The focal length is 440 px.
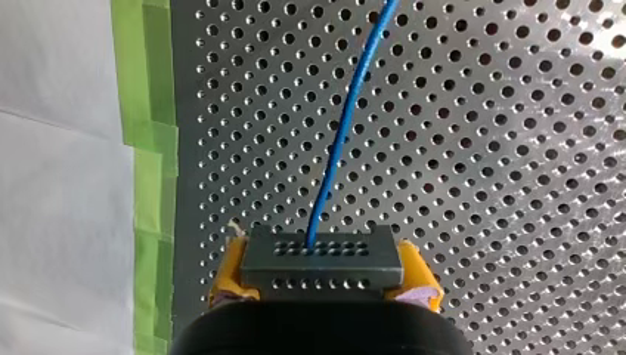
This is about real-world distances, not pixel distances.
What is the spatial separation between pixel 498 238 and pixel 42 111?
1.347 feet

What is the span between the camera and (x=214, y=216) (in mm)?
405

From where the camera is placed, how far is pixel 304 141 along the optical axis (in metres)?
0.358

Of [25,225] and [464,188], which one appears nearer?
[464,188]

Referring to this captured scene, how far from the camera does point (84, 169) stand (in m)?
0.417

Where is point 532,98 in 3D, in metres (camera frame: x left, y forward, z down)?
(-0.153, 0.314, -0.064)

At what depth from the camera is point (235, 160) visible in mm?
380

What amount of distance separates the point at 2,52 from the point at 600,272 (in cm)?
53.3

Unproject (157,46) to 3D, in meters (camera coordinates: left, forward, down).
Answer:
(0.125, 0.354, -0.114)

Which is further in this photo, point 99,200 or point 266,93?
point 99,200

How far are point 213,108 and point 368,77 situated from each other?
12.9 centimetres

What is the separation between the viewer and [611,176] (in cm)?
32.2

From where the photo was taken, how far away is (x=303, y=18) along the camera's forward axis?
32.4 centimetres

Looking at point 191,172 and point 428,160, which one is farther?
point 191,172

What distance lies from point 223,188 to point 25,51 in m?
0.206

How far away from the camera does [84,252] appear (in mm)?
458

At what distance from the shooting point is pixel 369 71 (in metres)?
0.328

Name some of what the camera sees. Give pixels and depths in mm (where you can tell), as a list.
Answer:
- connector (321, 256)
- perforated table (517, 148): 330 mm
- blue cable (347, 126)
